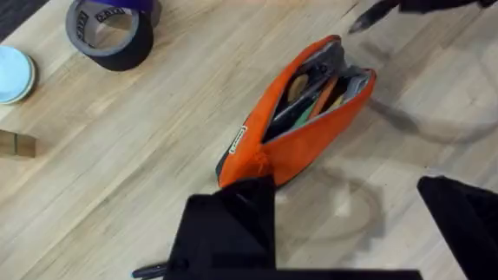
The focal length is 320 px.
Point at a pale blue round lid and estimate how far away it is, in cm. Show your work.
Position in the image: (13, 74)
Edge pixels: (19, 50), (19, 101)
Size in pixels = 101 − 50 = 51 px
Physical size ≈ 7.0 cm
Depth = focal length × physical size / size in pixels = 320 × 7.0 / 51 = 43.9 cm
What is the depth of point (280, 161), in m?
0.352
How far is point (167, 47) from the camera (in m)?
0.443
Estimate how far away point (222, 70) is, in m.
0.438
